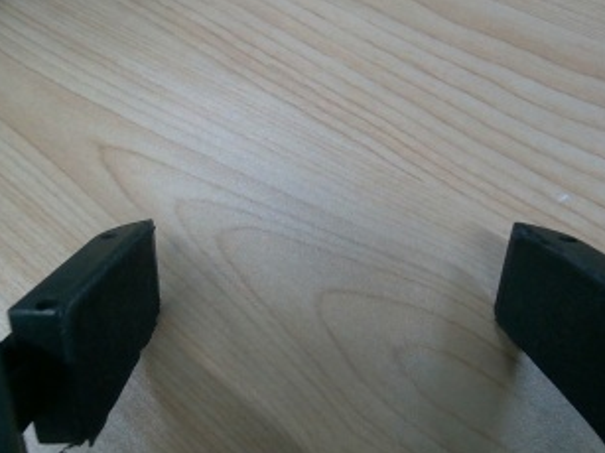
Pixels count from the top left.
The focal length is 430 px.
Estimate the distance that separates the surface at (540, 365) and the surface at (334, 410). A rough figure will do.
4 cm.
Which is nearest the camera out of the surface at (166, 296) and the surface at (330, 119)?
The surface at (166, 296).
Estimate the real-world distance between the surface at (345, 121) and the surface at (166, 296). A rough figure will do.
7 cm.
